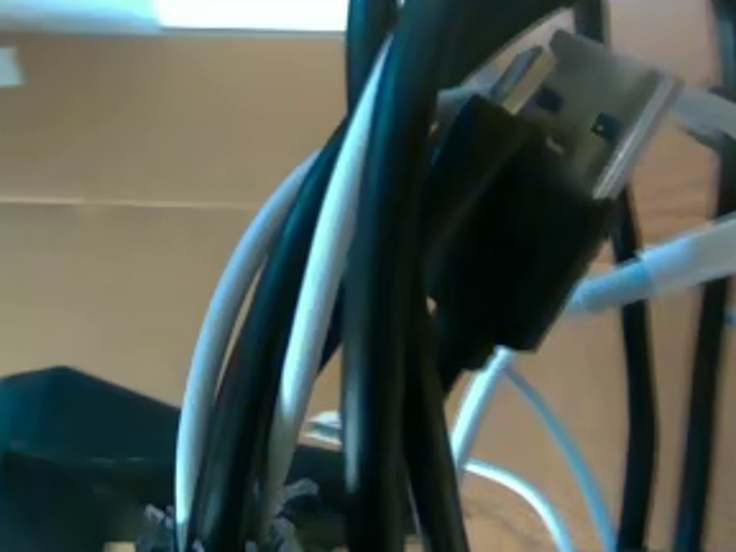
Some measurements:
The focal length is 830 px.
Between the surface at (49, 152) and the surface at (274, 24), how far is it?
316 mm

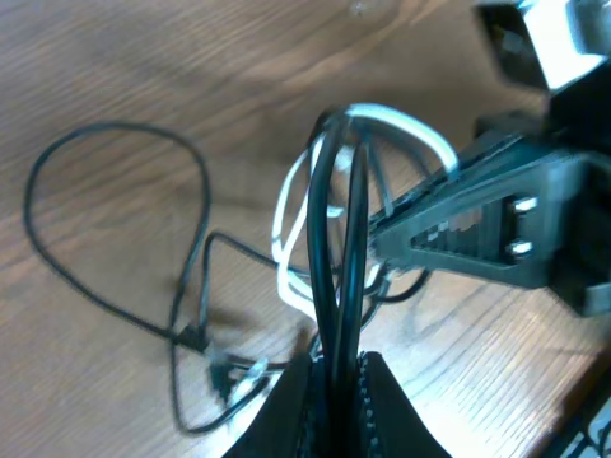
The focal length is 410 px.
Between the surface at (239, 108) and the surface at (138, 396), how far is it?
248 mm

